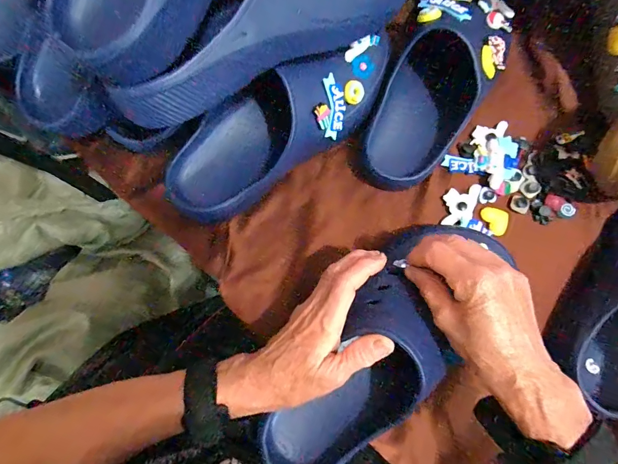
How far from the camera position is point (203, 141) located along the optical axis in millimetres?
385

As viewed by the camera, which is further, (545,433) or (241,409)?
(241,409)

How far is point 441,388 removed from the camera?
35.9cm

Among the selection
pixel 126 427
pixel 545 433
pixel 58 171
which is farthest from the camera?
pixel 58 171

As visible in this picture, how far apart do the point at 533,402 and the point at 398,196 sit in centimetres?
23.1

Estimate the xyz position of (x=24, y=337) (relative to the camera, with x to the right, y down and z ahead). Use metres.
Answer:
(-0.545, 0.201, 0.685)

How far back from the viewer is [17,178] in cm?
81.3

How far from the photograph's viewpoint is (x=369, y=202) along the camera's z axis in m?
0.407

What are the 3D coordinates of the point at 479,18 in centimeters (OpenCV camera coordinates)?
(18.7, -23.5, 38.5)

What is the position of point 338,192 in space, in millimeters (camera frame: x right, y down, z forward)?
(34, -47, 408)

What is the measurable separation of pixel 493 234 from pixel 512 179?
6.8 centimetres

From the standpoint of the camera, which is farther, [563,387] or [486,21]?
[486,21]

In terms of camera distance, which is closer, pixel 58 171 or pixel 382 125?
pixel 382 125

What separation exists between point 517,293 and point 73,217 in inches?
33.56

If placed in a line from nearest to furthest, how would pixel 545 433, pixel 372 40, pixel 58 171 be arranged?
pixel 545 433, pixel 372 40, pixel 58 171

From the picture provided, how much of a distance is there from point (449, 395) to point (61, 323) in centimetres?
73.6

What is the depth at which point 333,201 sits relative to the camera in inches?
15.98

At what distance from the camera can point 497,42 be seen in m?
0.376

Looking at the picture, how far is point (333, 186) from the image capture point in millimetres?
409

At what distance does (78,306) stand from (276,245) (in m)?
0.578

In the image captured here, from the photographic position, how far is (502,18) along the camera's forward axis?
0.392m

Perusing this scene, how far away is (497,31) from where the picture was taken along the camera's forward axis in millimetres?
392

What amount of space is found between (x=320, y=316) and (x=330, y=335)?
0.017 meters
